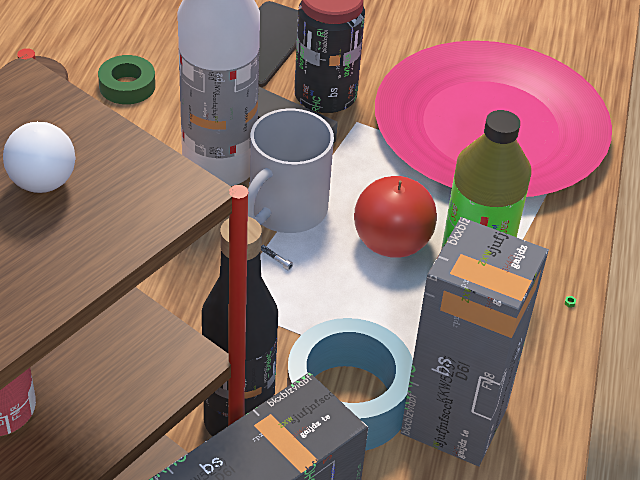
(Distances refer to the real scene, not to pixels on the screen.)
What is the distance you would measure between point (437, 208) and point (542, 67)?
24.9cm

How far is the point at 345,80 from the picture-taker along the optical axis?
1.36 meters

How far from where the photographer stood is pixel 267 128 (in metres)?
1.26

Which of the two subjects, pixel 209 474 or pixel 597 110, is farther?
pixel 597 110

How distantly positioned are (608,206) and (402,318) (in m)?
0.27

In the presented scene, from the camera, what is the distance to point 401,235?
1.21 meters

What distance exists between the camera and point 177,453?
1.07 meters

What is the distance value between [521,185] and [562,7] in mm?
474

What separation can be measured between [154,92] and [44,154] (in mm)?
647

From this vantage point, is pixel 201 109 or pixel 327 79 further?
pixel 327 79

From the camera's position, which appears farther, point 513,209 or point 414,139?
point 414,139

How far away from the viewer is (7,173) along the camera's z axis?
78.1 centimetres

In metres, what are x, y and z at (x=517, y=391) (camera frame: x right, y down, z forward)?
(0.175, 0.134, 1.152)

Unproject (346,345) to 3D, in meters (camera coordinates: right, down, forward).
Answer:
(0.023, 0.092, 1.138)

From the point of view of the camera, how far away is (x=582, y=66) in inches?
58.09

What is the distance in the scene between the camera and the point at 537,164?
4.429ft

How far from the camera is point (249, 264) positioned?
957mm

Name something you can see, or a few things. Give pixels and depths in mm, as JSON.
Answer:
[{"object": "bolt", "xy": [278, 258], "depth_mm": 1236}]
